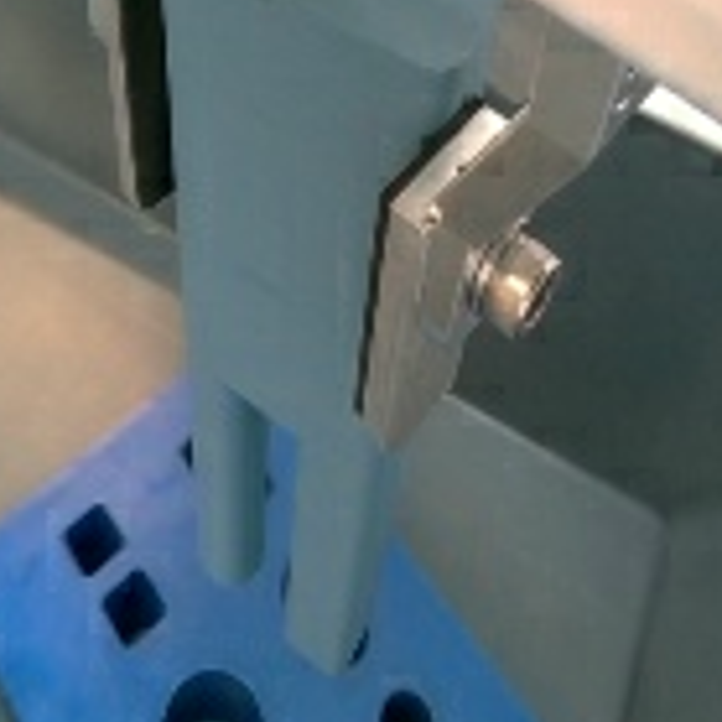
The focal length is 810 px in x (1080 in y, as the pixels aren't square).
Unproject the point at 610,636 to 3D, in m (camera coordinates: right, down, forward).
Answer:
(0.127, 0.107, 0.434)

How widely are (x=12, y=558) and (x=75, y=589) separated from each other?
32mm

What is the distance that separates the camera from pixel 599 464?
0.475 metres

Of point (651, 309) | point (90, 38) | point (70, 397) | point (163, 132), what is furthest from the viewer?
point (90, 38)

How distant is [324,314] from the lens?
14.1cm

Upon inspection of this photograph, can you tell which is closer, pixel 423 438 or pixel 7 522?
pixel 7 522

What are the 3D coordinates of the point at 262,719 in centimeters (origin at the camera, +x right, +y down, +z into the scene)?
(-4.2, 11.4, 33.5)

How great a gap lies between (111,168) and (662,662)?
0.386 metres

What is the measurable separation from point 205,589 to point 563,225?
0.215 metres

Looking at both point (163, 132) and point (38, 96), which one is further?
point (38, 96)

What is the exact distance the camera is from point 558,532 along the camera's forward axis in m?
0.458

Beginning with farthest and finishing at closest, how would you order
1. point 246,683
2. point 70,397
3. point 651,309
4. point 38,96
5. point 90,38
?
point 38,96, point 90,38, point 70,397, point 651,309, point 246,683

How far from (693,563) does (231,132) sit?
0.381 m

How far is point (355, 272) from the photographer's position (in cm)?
13.2

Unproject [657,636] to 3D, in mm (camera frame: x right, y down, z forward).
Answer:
(148, 105, 430)

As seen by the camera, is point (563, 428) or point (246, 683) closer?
point (246, 683)

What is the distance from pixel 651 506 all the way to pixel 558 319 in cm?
10.5

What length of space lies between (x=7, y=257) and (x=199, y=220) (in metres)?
0.393

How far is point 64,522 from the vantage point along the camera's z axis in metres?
0.360

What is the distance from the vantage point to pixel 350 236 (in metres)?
0.129

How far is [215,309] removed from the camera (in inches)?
6.28

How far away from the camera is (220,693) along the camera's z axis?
353 millimetres

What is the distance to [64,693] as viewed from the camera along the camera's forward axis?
1.062 ft
